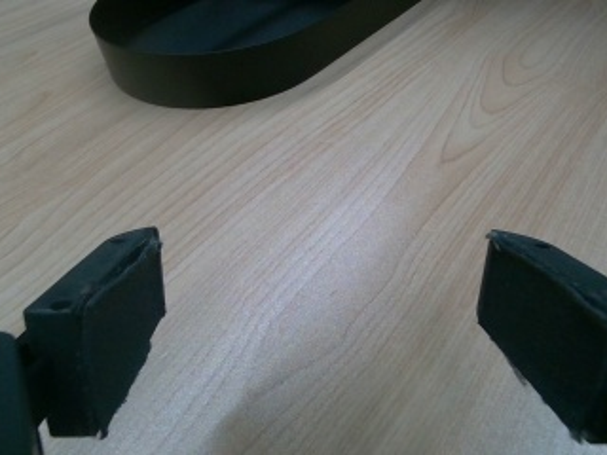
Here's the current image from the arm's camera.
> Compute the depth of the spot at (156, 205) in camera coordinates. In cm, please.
17.7
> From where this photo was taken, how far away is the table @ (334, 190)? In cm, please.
17.9
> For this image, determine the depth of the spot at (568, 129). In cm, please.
20.1
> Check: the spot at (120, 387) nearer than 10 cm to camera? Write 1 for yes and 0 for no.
1
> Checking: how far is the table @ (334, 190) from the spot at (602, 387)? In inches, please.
4.9
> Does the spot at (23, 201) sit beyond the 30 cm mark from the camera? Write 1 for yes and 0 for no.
0
